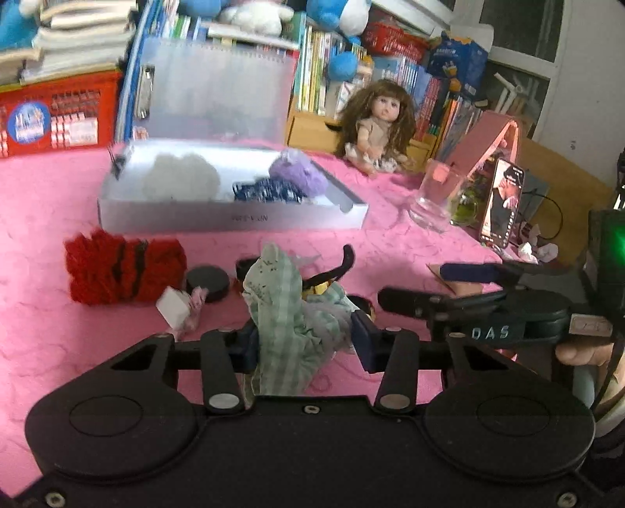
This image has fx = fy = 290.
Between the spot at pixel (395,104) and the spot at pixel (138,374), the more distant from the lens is the spot at pixel (395,104).
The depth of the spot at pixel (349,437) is 1.9 inches.
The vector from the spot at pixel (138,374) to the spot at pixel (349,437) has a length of 2.2 inches.
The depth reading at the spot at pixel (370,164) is 24.0 inches.
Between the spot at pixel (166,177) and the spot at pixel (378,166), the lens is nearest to the spot at pixel (166,177).
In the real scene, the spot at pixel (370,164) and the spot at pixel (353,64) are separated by 10.3 inches, point to point.
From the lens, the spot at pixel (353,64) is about 23.6 inches away.
